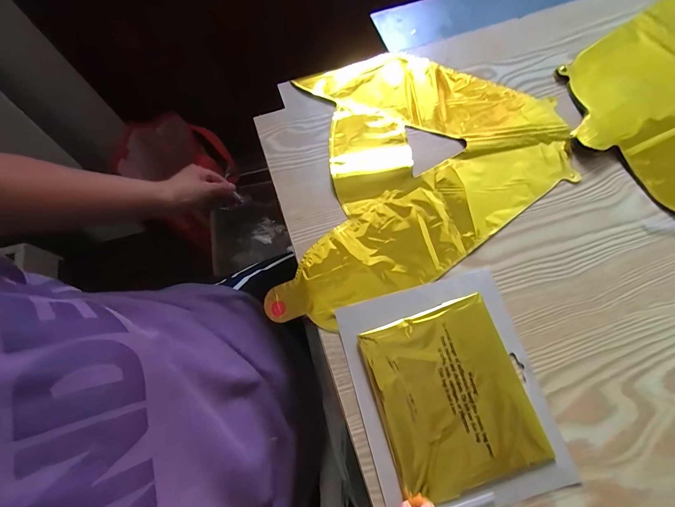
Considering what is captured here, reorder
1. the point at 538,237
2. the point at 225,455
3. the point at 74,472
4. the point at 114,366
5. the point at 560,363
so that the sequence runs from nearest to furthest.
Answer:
the point at 74,472 → the point at 114,366 → the point at 225,455 → the point at 560,363 → the point at 538,237

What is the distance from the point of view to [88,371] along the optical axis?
0.588 ft

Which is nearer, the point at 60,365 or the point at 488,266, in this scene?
the point at 60,365

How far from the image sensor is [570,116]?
0.400 meters

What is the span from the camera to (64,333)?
0.594 feet

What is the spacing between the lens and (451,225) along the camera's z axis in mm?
348

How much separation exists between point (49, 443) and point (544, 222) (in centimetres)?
43.8

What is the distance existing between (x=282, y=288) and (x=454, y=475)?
0.736ft

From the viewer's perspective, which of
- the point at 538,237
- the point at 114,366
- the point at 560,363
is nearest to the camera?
the point at 114,366

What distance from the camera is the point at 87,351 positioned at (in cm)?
18.3

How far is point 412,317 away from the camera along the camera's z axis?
0.311 metres

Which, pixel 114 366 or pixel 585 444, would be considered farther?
pixel 585 444

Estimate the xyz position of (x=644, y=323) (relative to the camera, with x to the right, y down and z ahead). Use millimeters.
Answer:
(302, 68, 315)

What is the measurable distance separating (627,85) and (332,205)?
40.6 centimetres

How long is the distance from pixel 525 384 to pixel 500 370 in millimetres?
27

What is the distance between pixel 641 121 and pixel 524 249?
9.04 inches

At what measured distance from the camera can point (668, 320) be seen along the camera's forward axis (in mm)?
315

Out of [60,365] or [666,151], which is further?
[666,151]

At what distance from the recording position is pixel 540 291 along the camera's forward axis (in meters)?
0.328

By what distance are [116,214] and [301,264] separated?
0.284 m

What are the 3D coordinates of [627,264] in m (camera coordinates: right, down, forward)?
(0.303, 0.011, 0.335)

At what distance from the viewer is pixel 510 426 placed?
28.0 cm

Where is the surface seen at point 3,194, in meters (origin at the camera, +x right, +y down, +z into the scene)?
(-0.356, -0.063, 0.342)
